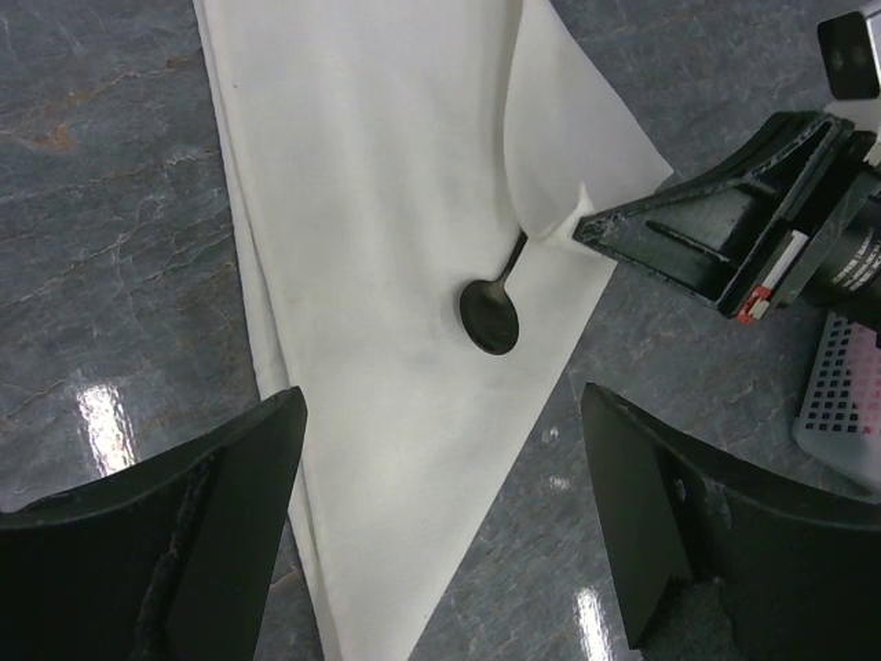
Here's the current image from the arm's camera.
How far is the spoon handle beyond where the jaws currently end, along the gripper axis?
1. 0.21 meters
2. 0.13 meters
1
How far is the cloth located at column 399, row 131 beyond where the jaws currently end, along the gripper axis?
1. 0.45 meters
2. 0.23 meters
2
Check whether the end effector's approach axis comes within 0.03 meters of the cloth.
1. No
2. Yes
1
